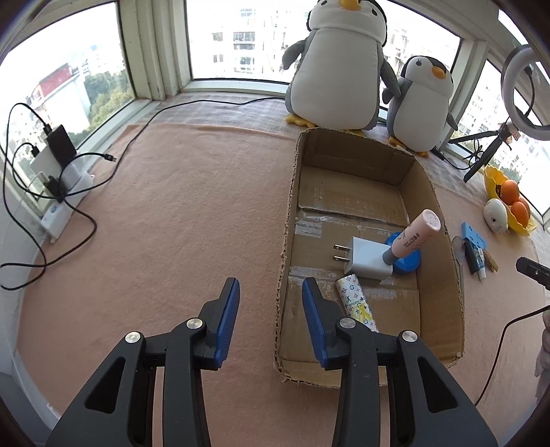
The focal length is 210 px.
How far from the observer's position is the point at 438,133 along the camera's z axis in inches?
11.71

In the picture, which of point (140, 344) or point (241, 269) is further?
point (241, 269)

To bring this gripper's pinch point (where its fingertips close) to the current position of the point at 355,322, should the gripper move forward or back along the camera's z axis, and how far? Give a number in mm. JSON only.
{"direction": "back", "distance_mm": 53}

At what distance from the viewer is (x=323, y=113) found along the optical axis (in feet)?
1.060

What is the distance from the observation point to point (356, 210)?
0.244m

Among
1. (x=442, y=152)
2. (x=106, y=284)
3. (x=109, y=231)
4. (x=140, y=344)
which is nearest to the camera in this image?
(x=140, y=344)

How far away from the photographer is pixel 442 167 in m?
0.342

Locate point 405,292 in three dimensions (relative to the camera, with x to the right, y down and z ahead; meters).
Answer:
(0.145, 0.069, 0.190)

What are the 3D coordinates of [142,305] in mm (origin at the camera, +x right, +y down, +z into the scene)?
(-130, 77, 175)

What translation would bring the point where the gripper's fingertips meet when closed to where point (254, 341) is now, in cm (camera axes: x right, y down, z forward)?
(-1.4, 6.5, 3.7)

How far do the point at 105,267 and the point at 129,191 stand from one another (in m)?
0.117

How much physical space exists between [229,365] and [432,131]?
1.623 ft

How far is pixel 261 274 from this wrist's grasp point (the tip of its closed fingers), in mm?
73

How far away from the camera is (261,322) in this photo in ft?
0.585

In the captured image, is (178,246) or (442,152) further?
(442,152)

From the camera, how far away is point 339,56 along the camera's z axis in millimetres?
241

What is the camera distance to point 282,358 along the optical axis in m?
0.156

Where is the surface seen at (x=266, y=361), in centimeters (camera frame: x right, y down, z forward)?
(-0.4, 11.6, 15.9)

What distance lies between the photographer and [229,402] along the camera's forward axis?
0.135 m

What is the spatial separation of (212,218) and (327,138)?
0.566 feet

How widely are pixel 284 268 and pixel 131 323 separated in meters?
0.166

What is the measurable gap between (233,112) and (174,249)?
0.997 ft

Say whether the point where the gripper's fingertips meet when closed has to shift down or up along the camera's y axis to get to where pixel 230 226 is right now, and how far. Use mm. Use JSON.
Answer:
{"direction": "up", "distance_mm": 37}

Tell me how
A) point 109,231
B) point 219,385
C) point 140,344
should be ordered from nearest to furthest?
point 140,344 → point 219,385 → point 109,231

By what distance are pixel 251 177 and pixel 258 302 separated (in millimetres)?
159

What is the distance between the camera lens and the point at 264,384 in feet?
0.482
